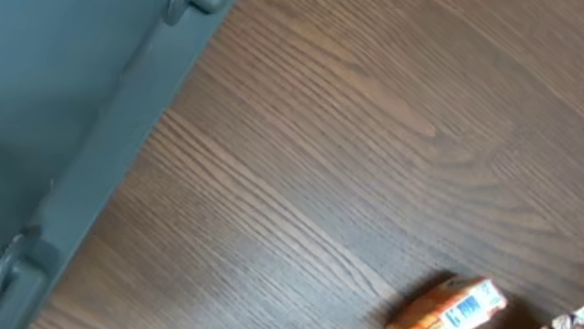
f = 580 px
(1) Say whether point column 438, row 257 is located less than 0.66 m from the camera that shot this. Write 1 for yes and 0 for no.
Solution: 1
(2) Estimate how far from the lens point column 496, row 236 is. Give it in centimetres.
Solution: Around 47.9 cm.
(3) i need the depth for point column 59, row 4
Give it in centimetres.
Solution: The depth is 41.6 cm.
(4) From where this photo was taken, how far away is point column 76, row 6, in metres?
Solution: 0.418 m from the camera.
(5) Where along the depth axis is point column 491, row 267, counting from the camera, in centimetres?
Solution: Estimated at 47.5 cm.
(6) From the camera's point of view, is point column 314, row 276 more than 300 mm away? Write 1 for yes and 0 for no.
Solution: 1
